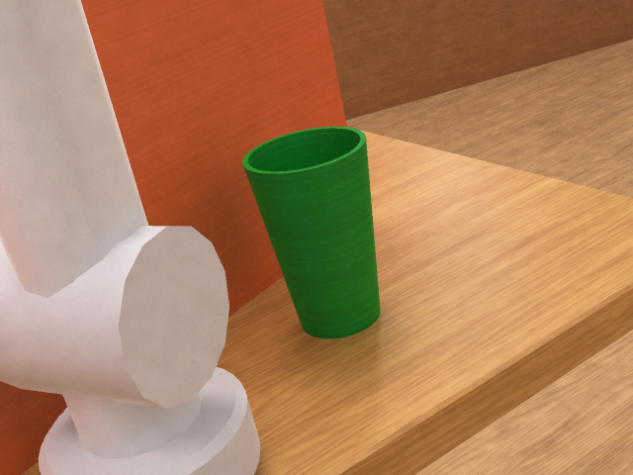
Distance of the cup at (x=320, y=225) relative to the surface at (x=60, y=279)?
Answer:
6.1 in.
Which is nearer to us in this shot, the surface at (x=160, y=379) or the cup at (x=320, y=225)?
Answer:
The surface at (x=160, y=379).
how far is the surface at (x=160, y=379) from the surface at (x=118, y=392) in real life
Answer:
0.7 in.
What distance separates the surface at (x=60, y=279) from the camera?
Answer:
12.5 in.
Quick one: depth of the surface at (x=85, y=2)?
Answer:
16.3 in.
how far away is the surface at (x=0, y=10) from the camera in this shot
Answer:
11.0 in.
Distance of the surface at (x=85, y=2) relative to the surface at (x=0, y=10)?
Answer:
5.6 in.
